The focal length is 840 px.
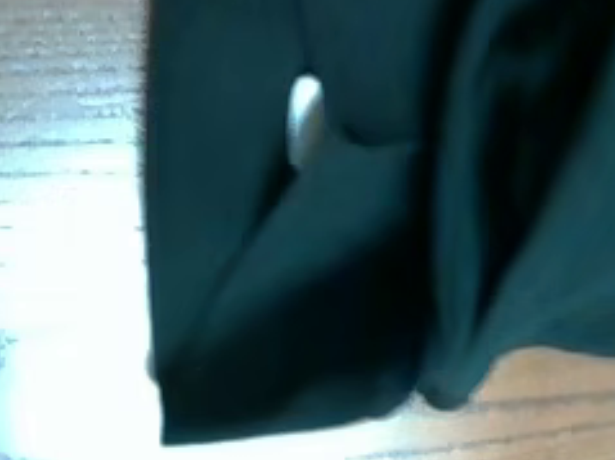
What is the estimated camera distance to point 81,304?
0.23 metres

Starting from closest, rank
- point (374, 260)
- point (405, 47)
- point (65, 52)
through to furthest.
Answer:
point (65, 52), point (405, 47), point (374, 260)

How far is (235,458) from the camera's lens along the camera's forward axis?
268 mm

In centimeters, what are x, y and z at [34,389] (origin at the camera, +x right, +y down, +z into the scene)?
(-7.7, 4.5, 23.7)

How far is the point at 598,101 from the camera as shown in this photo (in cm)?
23.9

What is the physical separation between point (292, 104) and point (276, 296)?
5.7 cm

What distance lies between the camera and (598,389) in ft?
0.99

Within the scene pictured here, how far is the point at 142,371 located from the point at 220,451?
0.04m

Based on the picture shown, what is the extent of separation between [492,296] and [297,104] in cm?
8.5

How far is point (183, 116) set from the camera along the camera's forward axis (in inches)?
8.50

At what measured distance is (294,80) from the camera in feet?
0.72

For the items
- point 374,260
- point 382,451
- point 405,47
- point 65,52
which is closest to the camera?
point 65,52

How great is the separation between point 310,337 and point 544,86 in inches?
3.94

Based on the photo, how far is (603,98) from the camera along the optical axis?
23.9 cm

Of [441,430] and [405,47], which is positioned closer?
[405,47]

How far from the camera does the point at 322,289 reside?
0.809 ft

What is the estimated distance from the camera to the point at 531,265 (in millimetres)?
250

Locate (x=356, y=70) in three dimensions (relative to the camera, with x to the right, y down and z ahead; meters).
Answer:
(0.013, -0.042, 0.223)

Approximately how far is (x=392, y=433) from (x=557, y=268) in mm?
79

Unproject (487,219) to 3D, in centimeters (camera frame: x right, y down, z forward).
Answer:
(5.3, -0.3, 24.6)

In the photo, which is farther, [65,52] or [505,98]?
[505,98]

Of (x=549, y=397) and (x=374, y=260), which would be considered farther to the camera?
(x=549, y=397)
